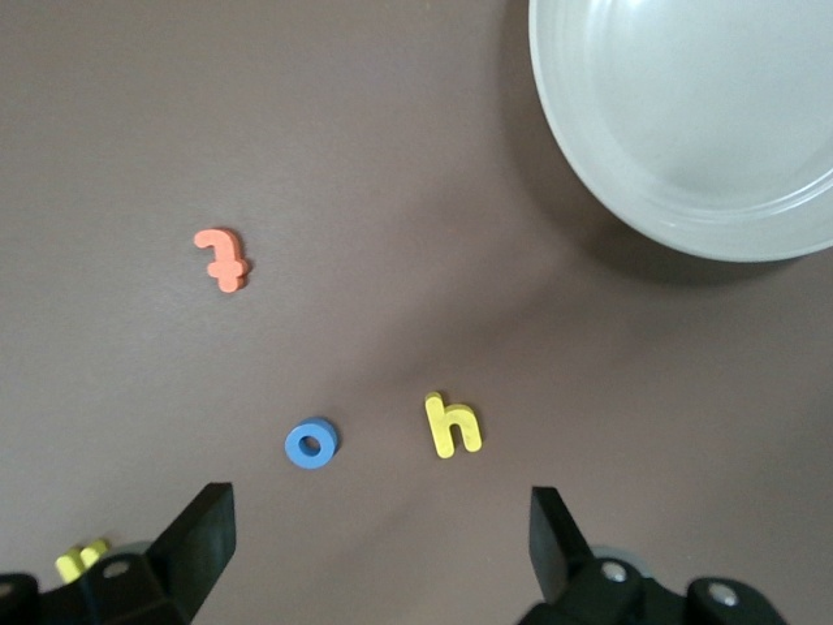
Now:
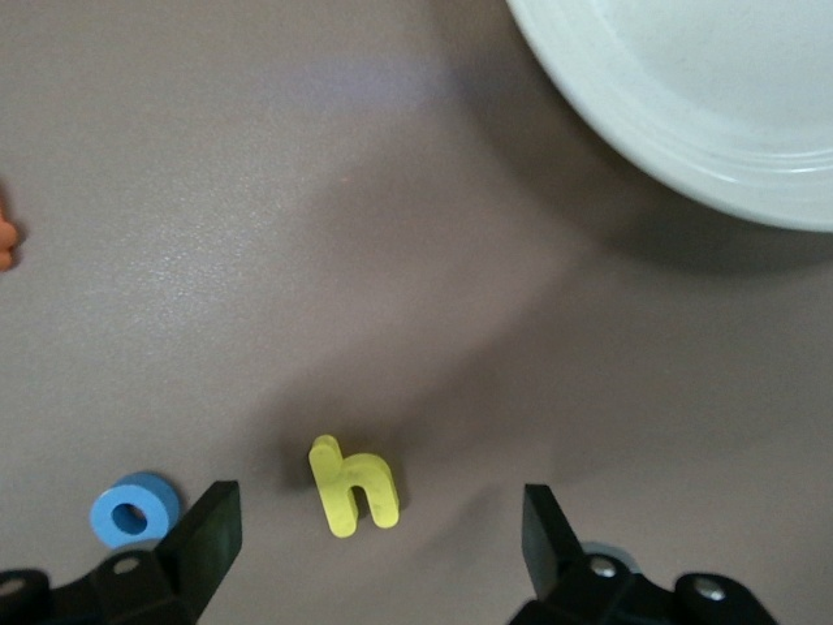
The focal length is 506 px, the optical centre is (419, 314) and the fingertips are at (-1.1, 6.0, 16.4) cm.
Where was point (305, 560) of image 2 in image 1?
[419, 474]
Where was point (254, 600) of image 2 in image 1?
[384, 502]
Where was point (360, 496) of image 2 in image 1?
[456, 430]
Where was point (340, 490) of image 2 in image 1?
[444, 426]
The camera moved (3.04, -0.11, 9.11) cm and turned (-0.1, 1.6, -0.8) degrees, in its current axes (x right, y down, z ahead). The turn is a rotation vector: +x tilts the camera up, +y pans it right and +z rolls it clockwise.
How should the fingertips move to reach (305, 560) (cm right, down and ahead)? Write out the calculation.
Match in image 1: (419, 474)
Lens distortion: small
Without the rotation = (419, 474) rotated by (0.1, -1.6, 0.8) degrees = (403, 473)
Parallax in x = 403 - 305 = 98 px
Pixels from centre = 403 - 419 = -16 px
Depth = (focal length · move right - pixels from centre · move ahead) / parallax = (506 · 3.04 - (-16) · 9.11) / 98 = (1538.24 - (-145.76)) / 98 = 1684 / 98 = 17.2 cm
Right of the camera = (x - centre x) · depth / focal length = (305 - 419) · 17.2 / 506 = -3.9 cm
Down from the camera = (y - centre y) · depth / focal length = (560 - 314) · 17.2 / 506 = 8.4 cm
From the fingertips = (right, down, depth) - fingertips = (-3.9, 8.4, 17.2) - (-1.1, 6.0, 16.4) = (-2.8, 2.4, 0.8) cm
If I closed now, would that point be between the fingertips? no
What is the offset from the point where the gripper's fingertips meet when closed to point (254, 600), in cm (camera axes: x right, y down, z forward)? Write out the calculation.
Match in image 1: (384, 502)
Lens distortion: small
Without the rotation = (384, 502) rotated by (0.1, -1.6, 0.8) degrees = (367, 501)
Parallax in x = 367 - 254 = 113 px
Pixels from centre = 367 - 419 = -52 px
Depth = (focal length · move right - pixels from centre · move ahead) / parallax = (506 · 3.04 - (-52) · 9.11) / 113 = (1538.24 - (-473.72)) / 113 = 2011.96 / 113 = 17.8 cm
Right of the camera ≈ -5.9 cm
Down from the camera ≈ 10.2 cm
From the fingertips = (right, down, depth) - fingertips = (-5.9, 10.2, 17.8) - (-1.1, 6.0, 16.4) = (-4.8, 4.2, 1.4) cm
If I closed now, would that point be between the fingertips? no
